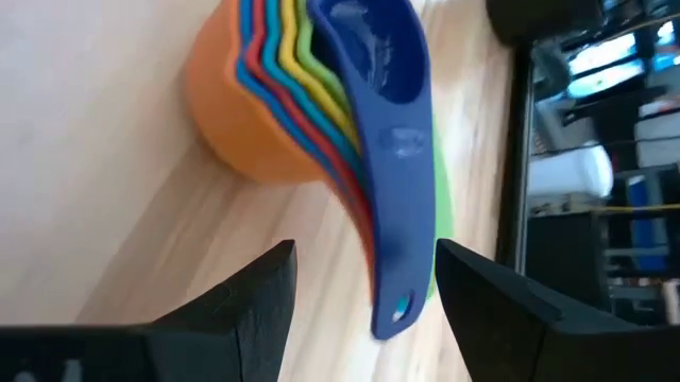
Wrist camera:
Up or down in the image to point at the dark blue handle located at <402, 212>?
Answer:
up
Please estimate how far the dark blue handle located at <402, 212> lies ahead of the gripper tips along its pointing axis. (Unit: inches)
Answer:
0.2 inches
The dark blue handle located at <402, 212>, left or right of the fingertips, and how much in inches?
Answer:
0.4 inches to the right
